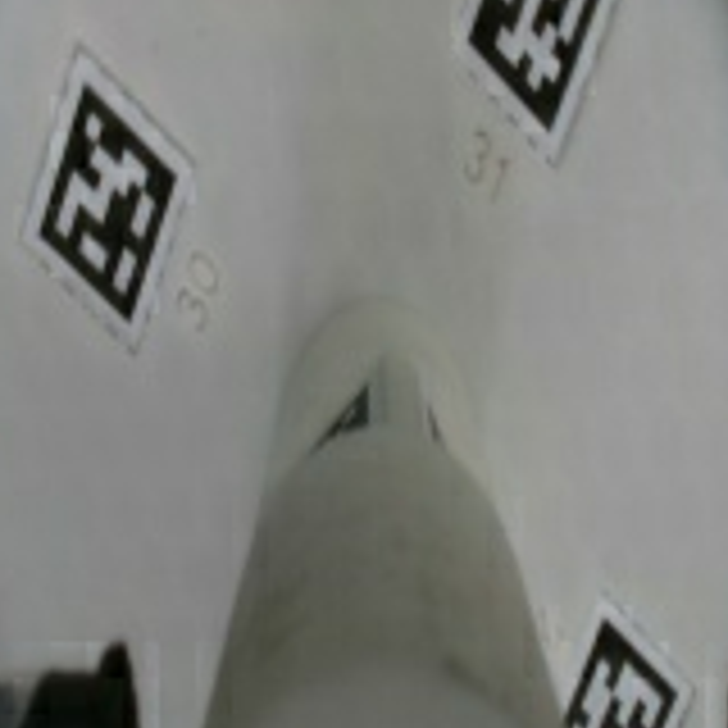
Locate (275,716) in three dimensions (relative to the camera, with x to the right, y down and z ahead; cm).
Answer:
(-0.8, 1.7, 6.3)

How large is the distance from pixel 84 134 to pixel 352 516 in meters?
0.09

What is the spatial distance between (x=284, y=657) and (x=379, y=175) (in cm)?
8.8

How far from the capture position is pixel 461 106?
0.14 meters

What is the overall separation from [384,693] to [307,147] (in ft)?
0.31

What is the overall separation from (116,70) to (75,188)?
0.053 ft

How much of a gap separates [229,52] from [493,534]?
0.276ft

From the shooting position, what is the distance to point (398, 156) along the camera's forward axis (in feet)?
0.48

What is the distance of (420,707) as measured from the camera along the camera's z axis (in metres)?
0.06

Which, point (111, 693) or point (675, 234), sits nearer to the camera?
point (111, 693)

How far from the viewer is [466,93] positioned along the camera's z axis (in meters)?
0.14

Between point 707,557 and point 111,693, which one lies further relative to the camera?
point 707,557

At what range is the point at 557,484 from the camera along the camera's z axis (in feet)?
0.51

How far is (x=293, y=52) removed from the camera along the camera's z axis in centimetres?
14.3

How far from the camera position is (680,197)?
0.482 ft

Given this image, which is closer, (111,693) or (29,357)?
(111,693)

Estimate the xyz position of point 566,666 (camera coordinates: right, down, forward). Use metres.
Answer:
(0.045, 0.038, 0.160)

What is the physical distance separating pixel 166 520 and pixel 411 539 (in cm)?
9.3

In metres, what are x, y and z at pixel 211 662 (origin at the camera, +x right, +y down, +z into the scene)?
(-0.034, 0.037, 0.161)

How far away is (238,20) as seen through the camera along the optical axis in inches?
5.61

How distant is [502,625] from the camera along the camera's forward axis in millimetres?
73
